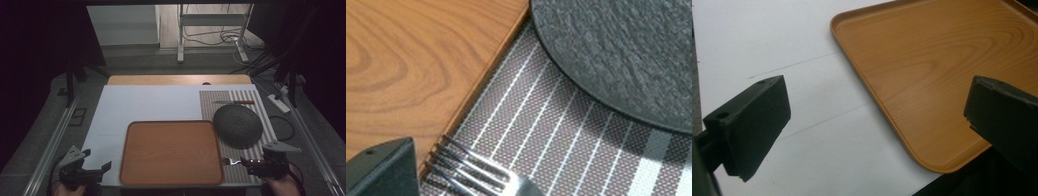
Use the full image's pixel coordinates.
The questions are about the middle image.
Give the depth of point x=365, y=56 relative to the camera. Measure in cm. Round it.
25
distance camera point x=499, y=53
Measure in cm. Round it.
23
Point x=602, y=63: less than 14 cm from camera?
No
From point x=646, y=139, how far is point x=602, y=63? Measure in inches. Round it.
2
